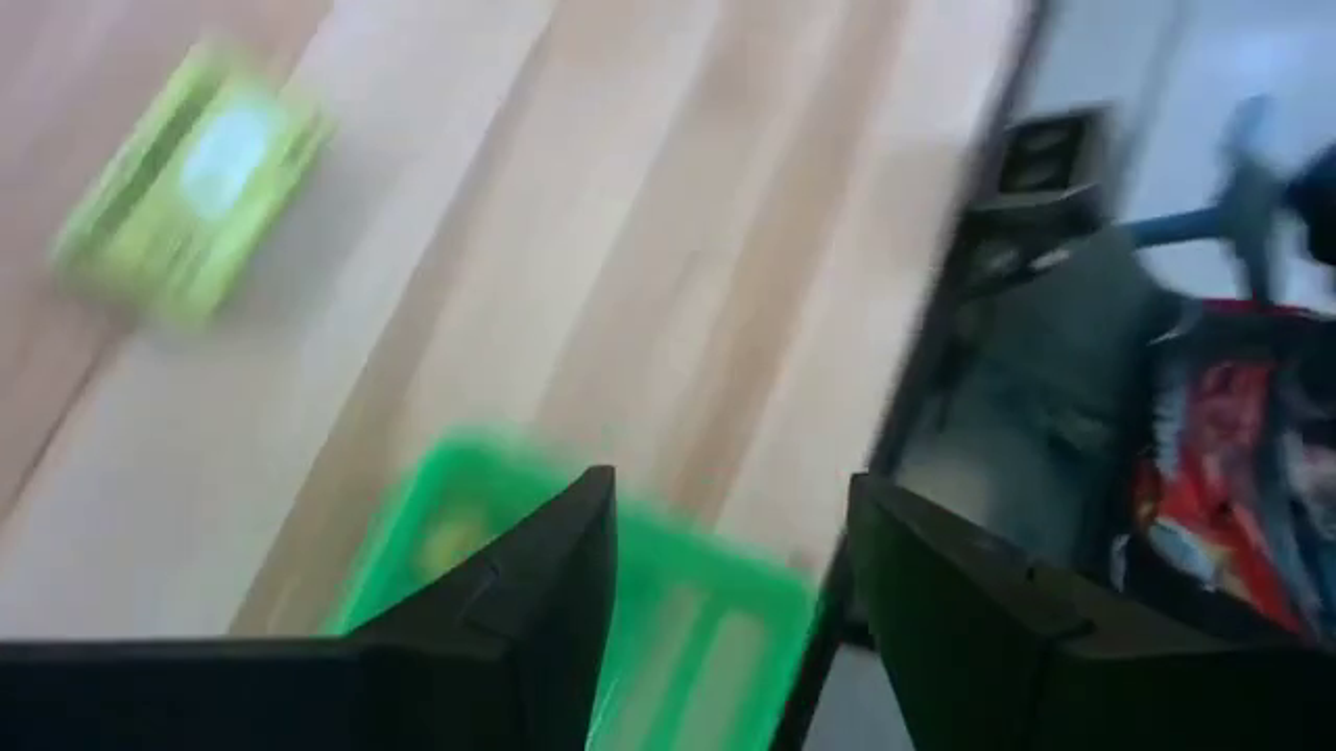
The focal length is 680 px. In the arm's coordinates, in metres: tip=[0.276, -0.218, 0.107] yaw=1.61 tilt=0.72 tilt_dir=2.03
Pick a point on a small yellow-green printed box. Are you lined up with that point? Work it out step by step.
Small yellow-green printed box: at (174, 215)
Going straight down, the gripper lands at: (430, 415)
Error right in the image ~ -0.067 m
Error up in the image ~ 0.058 m
Image right, in the arm's axes = (cos(yaw), sin(yaw)) = (cos(1.61), sin(1.61)) = (-0.039, 0.999)
Image up, in the arm's axes = (-sin(yaw), cos(yaw)) = (-0.999, -0.039)
Move = error right * image right + error up * image up = -0.067 * (-0.039, 0.999) + 0.058 * (-0.999, -0.039) = (-0.055, -0.069) m
Goal = tip + move = (0.276, -0.218) + (-0.055, -0.069) = (0.221, -0.287) m
Length of the move = sqrt((-0.055)**2 + (-0.069)**2) = 0.088 m
Lined up (within 0.02 m)? 0.088 >= 0.02, so no
